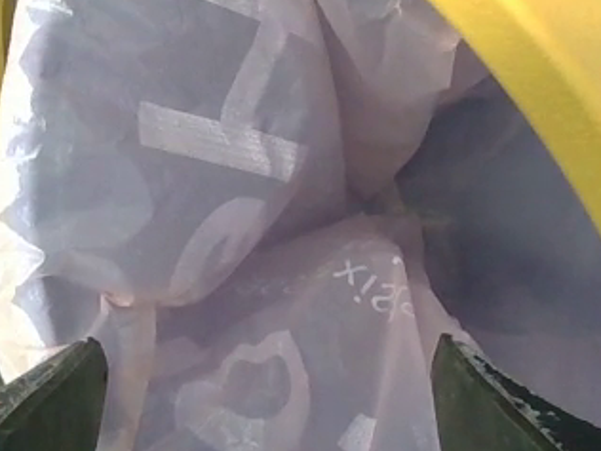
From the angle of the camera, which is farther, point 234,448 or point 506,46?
point 234,448

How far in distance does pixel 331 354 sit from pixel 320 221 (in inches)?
1.99

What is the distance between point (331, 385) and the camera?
17.4 centimetres

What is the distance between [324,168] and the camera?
205mm

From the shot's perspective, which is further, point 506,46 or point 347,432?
point 347,432

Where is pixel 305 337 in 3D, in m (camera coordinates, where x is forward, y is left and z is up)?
(0.179, -0.001, -0.027)

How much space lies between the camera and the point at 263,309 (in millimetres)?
182

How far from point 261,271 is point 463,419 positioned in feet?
0.26

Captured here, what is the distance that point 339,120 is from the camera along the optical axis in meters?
0.20

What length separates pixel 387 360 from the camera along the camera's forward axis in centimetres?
18.2

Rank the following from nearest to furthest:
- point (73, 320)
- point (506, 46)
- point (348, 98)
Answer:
point (506, 46)
point (73, 320)
point (348, 98)

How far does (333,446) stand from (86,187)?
7.8 centimetres

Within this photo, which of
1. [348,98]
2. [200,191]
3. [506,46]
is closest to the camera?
[506,46]

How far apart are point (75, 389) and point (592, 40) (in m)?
0.10

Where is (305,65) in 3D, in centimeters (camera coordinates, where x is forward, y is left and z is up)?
(18.0, -0.1, 3.8)

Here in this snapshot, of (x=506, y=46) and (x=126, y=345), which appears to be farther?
(x=126, y=345)

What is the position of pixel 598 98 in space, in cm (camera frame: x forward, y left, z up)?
(8.0, -3.2, 1.3)

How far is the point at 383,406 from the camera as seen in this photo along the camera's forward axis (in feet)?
0.57

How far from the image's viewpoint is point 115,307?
0.508 ft

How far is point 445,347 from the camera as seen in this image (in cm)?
14.3

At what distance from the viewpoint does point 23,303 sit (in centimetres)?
14.4

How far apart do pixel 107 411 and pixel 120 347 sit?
1.3 centimetres
